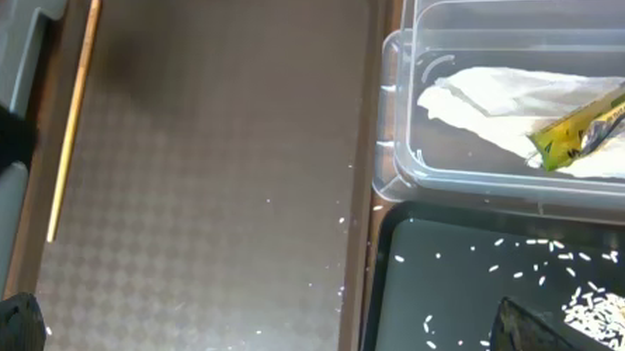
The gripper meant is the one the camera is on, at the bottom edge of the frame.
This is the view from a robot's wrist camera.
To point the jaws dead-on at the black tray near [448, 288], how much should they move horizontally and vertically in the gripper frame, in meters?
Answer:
right 0.134 m and down 0.144 m
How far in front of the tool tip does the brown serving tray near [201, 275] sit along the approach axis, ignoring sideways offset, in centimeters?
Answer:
23.2 cm
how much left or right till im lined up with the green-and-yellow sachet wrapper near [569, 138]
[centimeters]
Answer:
right 19.5 cm
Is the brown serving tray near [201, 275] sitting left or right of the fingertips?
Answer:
left
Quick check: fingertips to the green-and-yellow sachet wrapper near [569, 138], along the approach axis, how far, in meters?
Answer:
0.200 m
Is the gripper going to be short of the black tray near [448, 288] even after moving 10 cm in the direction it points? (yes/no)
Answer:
yes
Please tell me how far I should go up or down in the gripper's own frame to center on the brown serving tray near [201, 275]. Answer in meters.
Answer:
down 0.164 m
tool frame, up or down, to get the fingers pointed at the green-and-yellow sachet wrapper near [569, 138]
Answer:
down
